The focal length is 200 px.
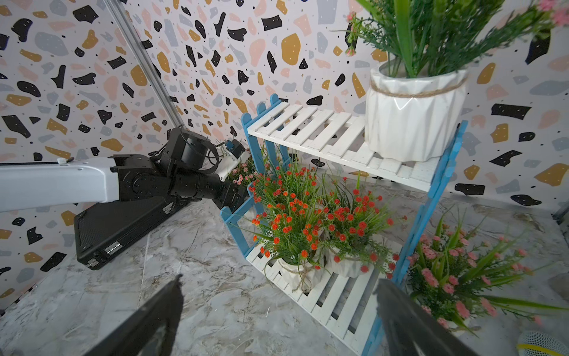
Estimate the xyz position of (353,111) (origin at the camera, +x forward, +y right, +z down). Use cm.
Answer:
(52.1, 19.0, -15.8)

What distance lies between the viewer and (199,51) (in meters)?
0.619

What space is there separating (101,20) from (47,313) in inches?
30.09

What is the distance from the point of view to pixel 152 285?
47.6 centimetres

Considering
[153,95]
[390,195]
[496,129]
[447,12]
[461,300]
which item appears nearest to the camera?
[447,12]

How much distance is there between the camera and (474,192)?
499mm

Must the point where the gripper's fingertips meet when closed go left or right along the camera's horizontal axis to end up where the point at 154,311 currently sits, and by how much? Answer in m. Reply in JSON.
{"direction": "left", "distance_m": 0.048}

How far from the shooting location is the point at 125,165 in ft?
1.048

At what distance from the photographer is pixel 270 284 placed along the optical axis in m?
0.428

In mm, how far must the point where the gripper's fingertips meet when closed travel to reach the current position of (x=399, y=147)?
189

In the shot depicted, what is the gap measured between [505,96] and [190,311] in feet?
2.393

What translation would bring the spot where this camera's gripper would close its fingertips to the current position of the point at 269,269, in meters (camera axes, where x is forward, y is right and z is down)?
(0.342, -0.025, 0.141)

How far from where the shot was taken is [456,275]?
0.839 feet

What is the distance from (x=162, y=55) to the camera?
690 mm

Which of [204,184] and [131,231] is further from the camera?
[131,231]

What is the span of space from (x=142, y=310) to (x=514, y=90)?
585 millimetres

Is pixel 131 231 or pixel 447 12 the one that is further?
pixel 131 231

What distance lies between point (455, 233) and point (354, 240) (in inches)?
5.25

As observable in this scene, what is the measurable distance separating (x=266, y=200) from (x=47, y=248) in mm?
731

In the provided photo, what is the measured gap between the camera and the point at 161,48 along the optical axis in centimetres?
67.5

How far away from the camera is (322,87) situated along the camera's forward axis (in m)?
0.520

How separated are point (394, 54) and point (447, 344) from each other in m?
0.208

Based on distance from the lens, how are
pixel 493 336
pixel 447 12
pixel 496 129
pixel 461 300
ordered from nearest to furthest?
pixel 447 12 → pixel 461 300 → pixel 493 336 → pixel 496 129

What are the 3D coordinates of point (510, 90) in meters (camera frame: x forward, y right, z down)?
(0.362, 0.419, -0.145)

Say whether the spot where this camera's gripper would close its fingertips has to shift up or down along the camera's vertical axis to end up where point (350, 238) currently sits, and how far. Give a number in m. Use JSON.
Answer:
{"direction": "down", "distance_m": 0.037}

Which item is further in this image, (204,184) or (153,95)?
(153,95)

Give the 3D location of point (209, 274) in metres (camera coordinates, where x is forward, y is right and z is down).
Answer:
(0.469, -0.167, 0.215)
